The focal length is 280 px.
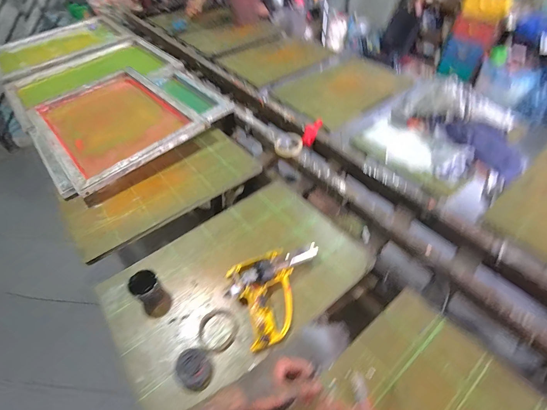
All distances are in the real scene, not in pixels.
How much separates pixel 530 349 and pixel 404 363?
0.255 metres

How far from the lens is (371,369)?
0.571 m

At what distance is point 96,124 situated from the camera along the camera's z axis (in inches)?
46.45

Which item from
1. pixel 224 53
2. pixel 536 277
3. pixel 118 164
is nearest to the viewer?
pixel 536 277

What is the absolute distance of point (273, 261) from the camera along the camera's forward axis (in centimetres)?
70.1

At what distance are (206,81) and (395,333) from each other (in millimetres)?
1557

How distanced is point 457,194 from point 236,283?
76.4 centimetres

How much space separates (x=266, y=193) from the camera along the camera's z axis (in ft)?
2.990

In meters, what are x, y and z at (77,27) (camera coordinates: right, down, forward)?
(-1.240, -1.123, 1.788)

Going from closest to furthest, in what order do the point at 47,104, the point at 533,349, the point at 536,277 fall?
the point at 533,349
the point at 536,277
the point at 47,104

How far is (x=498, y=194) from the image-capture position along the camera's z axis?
89.3cm

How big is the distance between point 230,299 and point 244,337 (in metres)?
0.092

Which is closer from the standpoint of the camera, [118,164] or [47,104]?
[118,164]

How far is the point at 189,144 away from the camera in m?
1.017

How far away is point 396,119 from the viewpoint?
1.156m

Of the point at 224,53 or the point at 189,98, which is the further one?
the point at 224,53

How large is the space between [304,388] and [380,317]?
279mm

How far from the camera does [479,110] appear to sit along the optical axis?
3.678 feet

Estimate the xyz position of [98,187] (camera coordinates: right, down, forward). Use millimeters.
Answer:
(-542, -54, 873)

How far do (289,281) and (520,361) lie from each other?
19.60 inches

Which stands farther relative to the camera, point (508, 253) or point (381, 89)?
point (381, 89)

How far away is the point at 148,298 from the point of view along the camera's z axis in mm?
652

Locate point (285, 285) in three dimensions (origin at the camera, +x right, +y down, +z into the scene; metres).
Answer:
(0.028, 0.194, 0.678)
